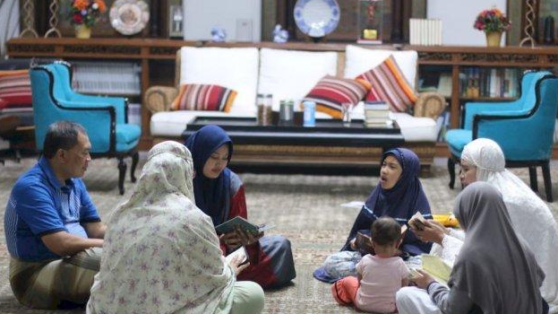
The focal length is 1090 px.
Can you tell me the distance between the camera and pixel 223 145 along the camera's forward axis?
4854 mm

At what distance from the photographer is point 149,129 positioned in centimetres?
1022

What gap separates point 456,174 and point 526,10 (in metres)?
2.26

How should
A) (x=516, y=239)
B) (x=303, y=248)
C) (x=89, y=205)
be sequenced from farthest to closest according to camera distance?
1. (x=303, y=248)
2. (x=89, y=205)
3. (x=516, y=239)

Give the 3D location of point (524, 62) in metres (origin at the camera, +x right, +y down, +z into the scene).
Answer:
(2.24, -0.86, 9.92)

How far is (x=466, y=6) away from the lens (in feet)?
34.5

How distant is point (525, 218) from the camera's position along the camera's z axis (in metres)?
4.74

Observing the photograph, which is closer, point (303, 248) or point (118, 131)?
point (303, 248)

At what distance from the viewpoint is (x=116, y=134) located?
808 cm

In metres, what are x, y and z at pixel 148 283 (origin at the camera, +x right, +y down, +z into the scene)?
(-0.45, 0.44, 3.74)

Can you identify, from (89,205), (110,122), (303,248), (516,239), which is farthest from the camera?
(110,122)

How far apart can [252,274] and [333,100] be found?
417 cm

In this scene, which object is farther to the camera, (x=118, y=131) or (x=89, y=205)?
(x=118, y=131)

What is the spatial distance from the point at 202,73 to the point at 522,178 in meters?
2.92

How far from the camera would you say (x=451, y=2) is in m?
10.5

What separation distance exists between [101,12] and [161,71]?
92cm

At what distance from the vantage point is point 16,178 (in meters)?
8.54

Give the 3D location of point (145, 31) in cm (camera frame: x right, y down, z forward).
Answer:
(-132, -123, 1071)

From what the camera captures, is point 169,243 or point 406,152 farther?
point 406,152

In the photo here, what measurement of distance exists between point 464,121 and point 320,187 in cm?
131

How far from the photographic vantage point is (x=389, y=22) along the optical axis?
35.0 ft

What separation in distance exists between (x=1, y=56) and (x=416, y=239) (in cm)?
636

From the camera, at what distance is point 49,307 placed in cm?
470
